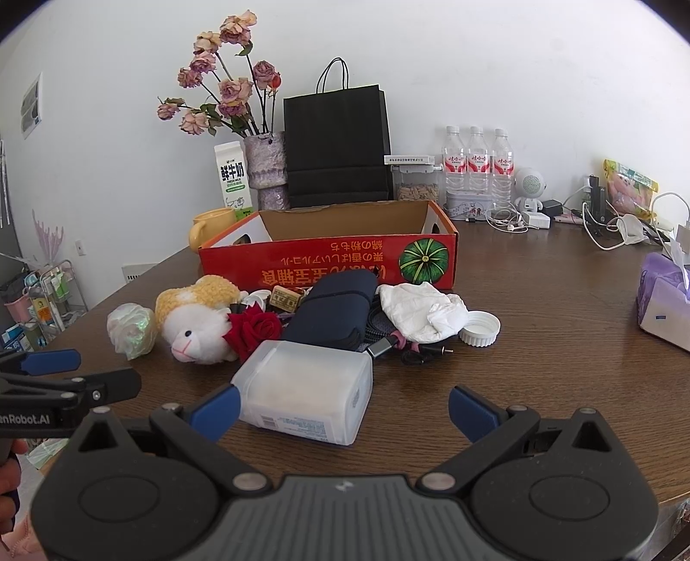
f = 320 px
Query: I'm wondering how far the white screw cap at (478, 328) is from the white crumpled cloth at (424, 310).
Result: 5.5 cm.
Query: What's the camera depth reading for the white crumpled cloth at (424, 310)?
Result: 27.8 cm.
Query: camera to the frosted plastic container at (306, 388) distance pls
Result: 19.5 cm.
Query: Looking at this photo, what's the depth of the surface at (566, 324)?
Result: 29.0 cm.
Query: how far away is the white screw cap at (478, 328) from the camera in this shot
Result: 27.8 cm.
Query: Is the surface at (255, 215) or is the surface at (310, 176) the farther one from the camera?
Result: The surface at (310, 176).
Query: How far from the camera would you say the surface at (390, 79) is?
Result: 66.9 cm.
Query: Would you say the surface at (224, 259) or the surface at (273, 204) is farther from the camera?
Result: The surface at (273, 204).
